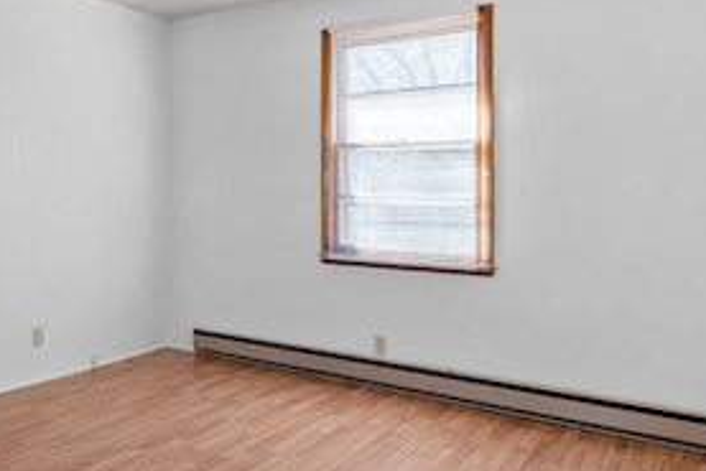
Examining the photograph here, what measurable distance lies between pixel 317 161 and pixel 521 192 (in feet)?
4.46

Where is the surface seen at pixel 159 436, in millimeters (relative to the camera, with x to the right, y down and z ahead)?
(-1018, 1040, 3660)

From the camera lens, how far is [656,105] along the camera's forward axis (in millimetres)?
4034

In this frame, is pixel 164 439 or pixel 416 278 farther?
pixel 416 278

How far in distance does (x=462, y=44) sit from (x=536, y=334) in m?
1.76

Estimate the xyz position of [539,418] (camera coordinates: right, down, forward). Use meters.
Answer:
(0.97, 1.00, 4.32)

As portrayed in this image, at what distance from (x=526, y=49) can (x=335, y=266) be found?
1.80m

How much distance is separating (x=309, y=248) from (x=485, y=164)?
1.34m

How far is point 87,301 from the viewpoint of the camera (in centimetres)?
486

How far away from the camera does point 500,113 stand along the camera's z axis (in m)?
4.38

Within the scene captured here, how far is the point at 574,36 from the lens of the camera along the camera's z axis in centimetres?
418

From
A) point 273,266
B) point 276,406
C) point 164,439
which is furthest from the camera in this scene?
point 273,266

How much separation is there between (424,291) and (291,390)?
104 centimetres

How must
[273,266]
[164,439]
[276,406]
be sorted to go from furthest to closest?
[273,266] > [276,406] > [164,439]

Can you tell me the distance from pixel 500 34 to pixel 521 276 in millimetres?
1402

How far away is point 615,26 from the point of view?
409 centimetres

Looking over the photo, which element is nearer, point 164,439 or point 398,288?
point 164,439

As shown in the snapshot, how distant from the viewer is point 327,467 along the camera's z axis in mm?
3440

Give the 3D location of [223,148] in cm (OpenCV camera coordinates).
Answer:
(-101, -66, 533)

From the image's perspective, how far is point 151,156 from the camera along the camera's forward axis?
5413 mm

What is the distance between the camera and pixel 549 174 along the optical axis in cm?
429

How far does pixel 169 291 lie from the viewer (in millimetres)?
5617

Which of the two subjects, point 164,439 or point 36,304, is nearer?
point 164,439
